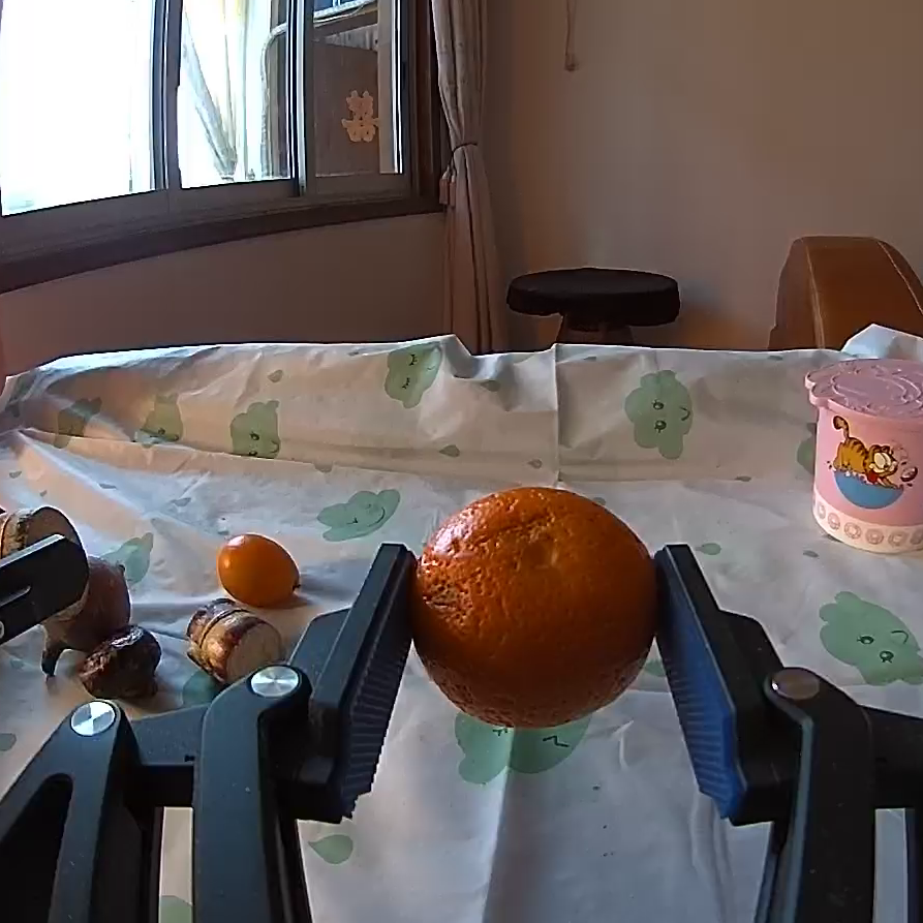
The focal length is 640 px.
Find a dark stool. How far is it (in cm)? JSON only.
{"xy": [600, 305], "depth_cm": 204.2}
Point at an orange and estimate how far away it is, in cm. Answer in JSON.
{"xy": [530, 585], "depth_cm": 9.9}
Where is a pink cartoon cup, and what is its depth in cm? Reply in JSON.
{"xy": [892, 431], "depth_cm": 27.4}
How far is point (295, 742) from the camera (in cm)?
6.7
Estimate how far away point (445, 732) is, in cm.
20.0
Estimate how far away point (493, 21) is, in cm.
240.5
